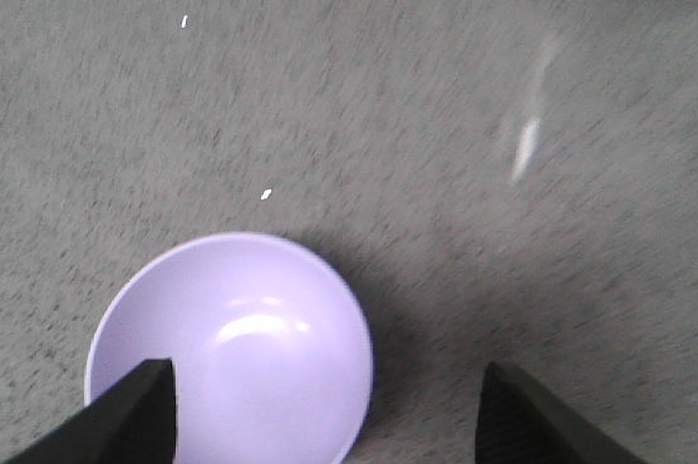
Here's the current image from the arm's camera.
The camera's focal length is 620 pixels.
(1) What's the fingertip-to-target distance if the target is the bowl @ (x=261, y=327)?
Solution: Looks like 20.6 cm.
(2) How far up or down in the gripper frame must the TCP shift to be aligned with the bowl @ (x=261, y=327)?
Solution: It's 8.2 cm down.
